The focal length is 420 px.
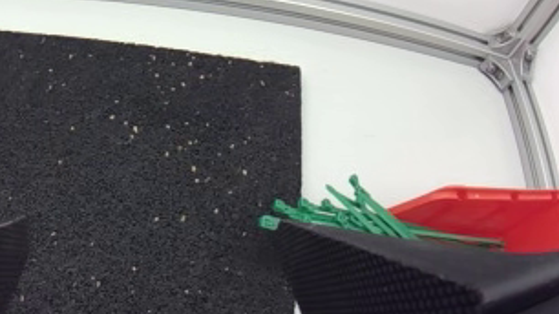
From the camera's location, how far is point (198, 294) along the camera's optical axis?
34.4cm

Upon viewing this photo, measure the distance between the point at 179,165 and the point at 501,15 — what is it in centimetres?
53.2

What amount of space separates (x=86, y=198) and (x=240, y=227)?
145mm

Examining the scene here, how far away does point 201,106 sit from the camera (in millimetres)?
428

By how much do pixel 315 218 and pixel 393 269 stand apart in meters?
0.249

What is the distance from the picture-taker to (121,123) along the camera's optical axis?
1.299 feet

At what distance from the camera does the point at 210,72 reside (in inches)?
17.77

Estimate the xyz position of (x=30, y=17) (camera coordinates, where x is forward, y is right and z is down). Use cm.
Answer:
(43.9, -31.1, -18.0)

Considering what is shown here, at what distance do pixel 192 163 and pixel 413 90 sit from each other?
318mm

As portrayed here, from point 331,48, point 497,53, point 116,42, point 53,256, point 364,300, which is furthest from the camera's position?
point 497,53

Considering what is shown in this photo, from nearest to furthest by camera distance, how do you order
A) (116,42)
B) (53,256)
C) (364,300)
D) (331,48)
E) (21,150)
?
(364,300), (53,256), (21,150), (116,42), (331,48)

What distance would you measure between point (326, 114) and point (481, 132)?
24.6cm

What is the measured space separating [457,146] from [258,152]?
10.89 inches

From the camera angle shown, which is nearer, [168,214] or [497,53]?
[168,214]

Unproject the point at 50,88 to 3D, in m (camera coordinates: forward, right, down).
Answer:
(0.391, -0.242, -0.073)

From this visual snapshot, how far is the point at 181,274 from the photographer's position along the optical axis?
0.348m

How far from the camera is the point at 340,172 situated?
17.71 inches

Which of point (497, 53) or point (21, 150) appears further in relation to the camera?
point (497, 53)

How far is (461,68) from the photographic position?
0.594 meters

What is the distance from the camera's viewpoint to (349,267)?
0.294ft

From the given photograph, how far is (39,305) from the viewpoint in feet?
0.976

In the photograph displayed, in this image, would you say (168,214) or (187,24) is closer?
(168,214)

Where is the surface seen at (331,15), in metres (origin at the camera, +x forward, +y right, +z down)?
(0.524, 0.075, -0.181)
